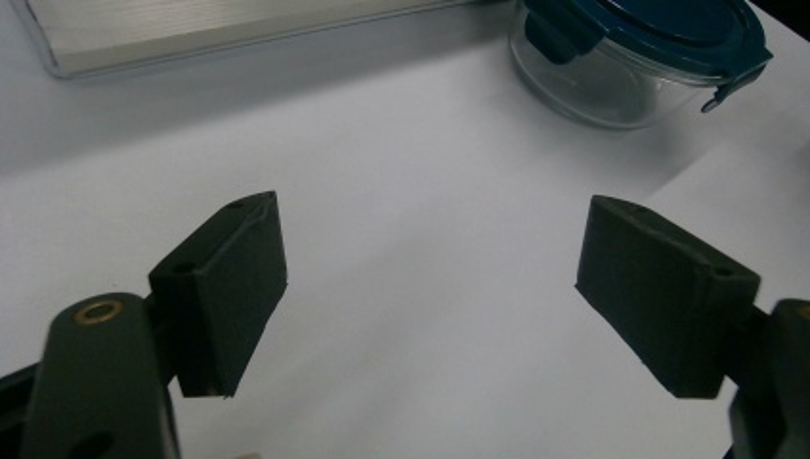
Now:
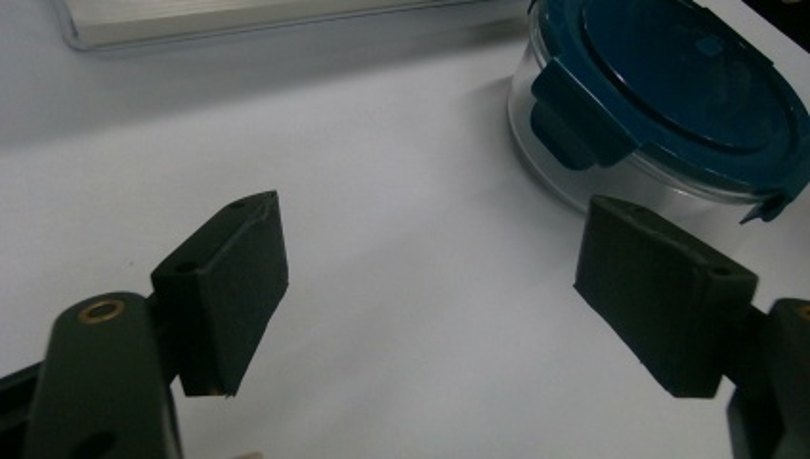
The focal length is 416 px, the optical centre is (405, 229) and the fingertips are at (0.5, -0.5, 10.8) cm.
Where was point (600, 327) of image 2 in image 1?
[604, 327]
